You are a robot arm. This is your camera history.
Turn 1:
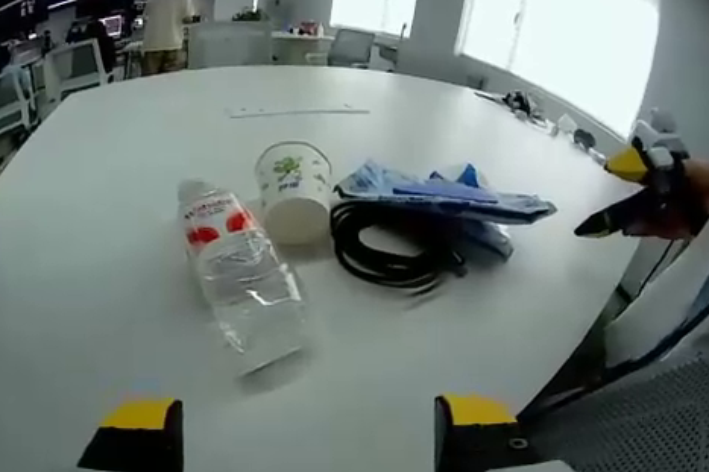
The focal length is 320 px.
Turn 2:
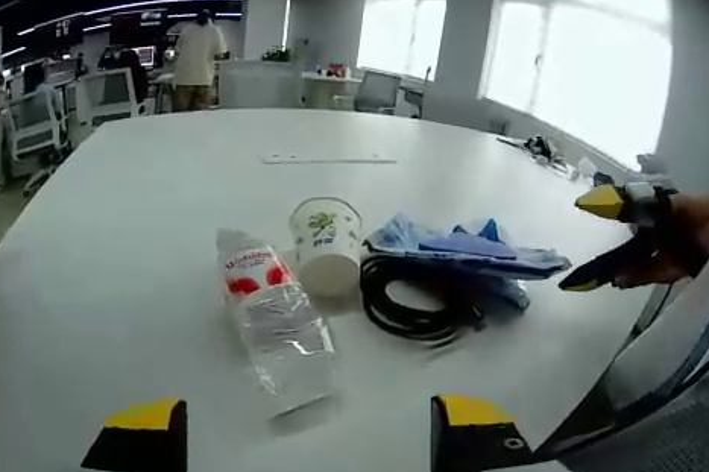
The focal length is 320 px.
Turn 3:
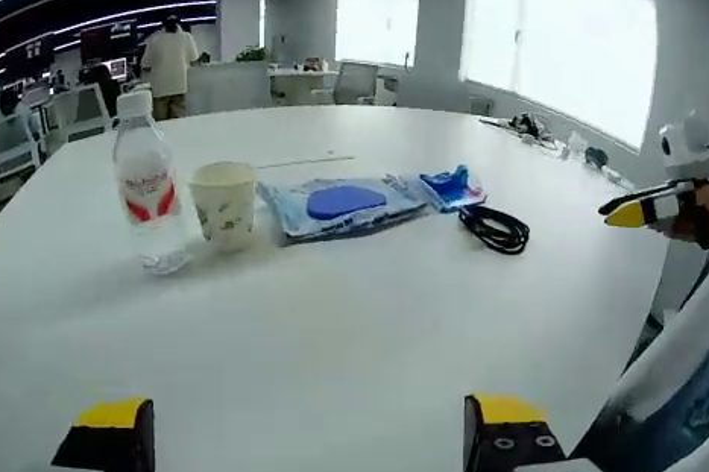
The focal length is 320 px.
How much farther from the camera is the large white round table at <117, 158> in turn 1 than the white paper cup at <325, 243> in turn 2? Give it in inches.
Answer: 4.5 inches
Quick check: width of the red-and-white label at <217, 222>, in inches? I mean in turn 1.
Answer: 1.7 inches
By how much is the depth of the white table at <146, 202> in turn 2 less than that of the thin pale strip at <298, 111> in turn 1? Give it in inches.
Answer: 6.2 inches
